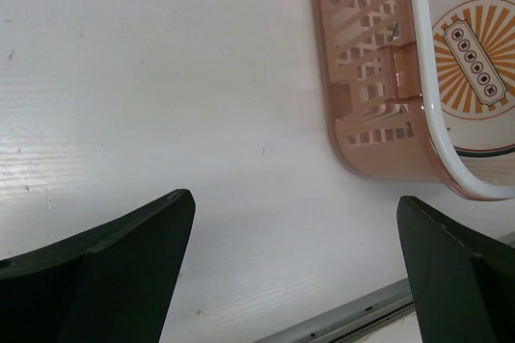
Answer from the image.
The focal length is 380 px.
Q: When adding a border on one side to centre the white plate located at (513, 19), which side gets the border, right or left?
A: right
Q: To move the white plate located at (513, 19) farther from the frame's centre, would a left or right pan of the camera help?
A: left
